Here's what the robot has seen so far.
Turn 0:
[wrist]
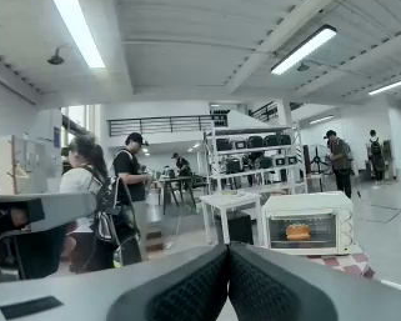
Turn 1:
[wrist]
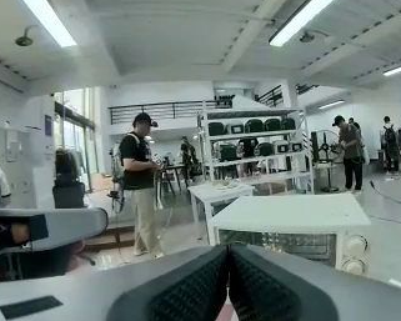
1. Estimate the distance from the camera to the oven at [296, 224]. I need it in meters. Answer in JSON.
{"value_m": 0.40}
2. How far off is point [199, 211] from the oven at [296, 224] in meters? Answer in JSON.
{"value_m": 2.30}
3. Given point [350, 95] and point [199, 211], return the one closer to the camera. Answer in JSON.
{"value": "point [199, 211]"}
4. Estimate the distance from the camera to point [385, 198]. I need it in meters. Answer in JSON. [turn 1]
{"value_m": 2.41}
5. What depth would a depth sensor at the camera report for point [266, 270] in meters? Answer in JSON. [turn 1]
{"value_m": 0.08}
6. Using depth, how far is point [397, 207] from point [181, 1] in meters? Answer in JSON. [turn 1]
{"value_m": 4.21}
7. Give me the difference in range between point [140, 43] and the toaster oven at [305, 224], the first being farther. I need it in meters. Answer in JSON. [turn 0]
{"value_m": 1.35}
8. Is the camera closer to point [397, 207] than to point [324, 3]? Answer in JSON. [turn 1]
{"value": false}
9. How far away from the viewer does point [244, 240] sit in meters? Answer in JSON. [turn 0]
{"value_m": 2.37}
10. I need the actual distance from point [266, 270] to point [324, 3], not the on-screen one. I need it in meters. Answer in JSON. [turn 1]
{"value_m": 2.25}
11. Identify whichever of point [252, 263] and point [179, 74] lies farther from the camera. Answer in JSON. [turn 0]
{"value": "point [179, 74]"}
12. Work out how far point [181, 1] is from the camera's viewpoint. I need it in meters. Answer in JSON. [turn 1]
{"value_m": 1.72}
